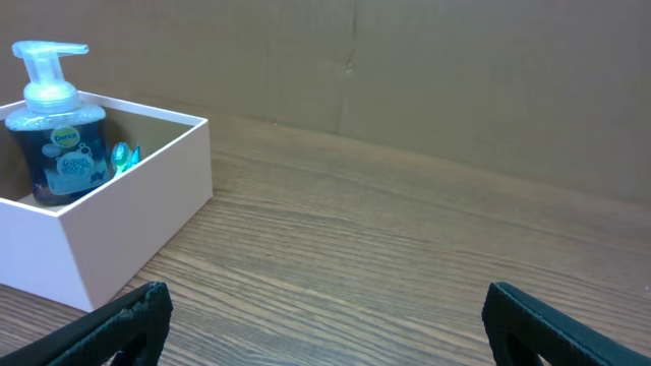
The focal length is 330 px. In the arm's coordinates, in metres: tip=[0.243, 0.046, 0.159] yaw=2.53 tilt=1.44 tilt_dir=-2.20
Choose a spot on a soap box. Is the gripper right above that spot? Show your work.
Soap box: at (77, 245)
Where the gripper would land: below the picture
Error right in the picture ≈ -0.161 m
Error up in the picture ≈ 0.109 m
Picture right, in the arm's axes = (cos(yaw), sin(yaw)) = (cos(2.53), sin(2.53)) = (-0.819, 0.574)
Picture up, in the arm's axes = (-sin(yaw), cos(yaw)) = (-0.574, -0.819)
Move = error right × picture right + error up × picture up = -0.161 × (-0.819, 0.574) + 0.109 × (-0.574, -0.819) = (0.069, -0.182) m
New position = tip + move = (0.243, 0.046) + (0.069, -0.182) = (0.312, -0.136) m
Length of the move = √(0.069² + (-0.182)²) = 0.195 m
Lined up (within 0.02 m)? 0.195 ≥ 0.02, so no
